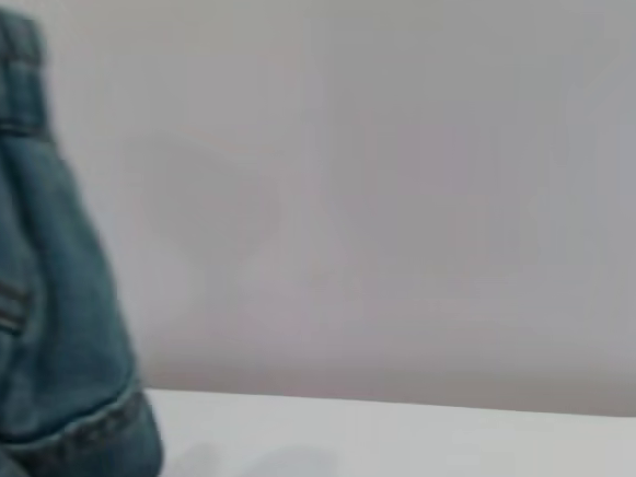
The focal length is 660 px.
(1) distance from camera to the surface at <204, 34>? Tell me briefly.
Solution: Roughly 0.361 m from the viewpoint.
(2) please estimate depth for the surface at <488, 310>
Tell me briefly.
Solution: It's roughly 0.355 m from the lens.
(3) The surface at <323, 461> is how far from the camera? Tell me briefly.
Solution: 0.332 m.
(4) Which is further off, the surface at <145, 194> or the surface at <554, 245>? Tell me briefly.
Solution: That's the surface at <145, 194>.
